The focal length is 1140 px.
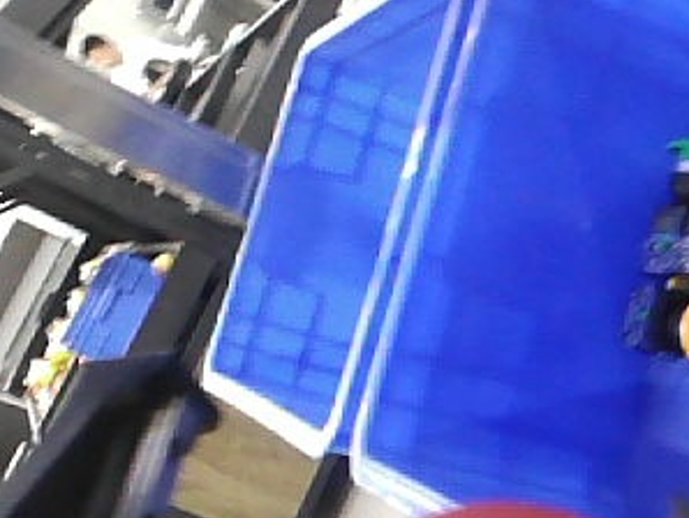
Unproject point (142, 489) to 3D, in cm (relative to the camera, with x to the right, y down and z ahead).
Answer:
(-3.3, 3.8, 19.1)

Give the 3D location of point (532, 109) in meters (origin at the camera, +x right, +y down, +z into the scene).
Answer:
(0.102, -0.081, 0.613)

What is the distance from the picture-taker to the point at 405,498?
50.5 cm

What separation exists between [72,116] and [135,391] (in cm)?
85.8

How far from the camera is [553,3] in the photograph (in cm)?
61.7

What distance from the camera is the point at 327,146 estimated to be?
41.44 inches

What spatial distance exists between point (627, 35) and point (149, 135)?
20.82 inches

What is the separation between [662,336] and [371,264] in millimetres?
491

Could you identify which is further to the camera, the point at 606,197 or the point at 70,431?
the point at 606,197

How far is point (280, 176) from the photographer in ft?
3.419

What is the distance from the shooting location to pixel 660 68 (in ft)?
2.084

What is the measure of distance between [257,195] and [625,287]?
48.0cm

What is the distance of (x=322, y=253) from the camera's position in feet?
3.438

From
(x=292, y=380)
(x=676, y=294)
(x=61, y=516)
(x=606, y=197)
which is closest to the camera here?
(x=61, y=516)

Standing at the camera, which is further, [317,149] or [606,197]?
[317,149]

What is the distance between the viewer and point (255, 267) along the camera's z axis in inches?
40.69

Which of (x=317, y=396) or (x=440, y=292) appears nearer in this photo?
(x=440, y=292)

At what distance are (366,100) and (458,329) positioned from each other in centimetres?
49.8

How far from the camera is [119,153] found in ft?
3.400

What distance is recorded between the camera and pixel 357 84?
3.456 feet

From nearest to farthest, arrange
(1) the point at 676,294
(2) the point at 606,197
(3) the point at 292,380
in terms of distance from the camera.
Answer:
(1) the point at 676,294, (2) the point at 606,197, (3) the point at 292,380

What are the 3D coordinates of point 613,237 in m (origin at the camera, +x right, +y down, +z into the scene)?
(0.151, -0.013, 0.626)

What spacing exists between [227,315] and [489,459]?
46.4 centimetres
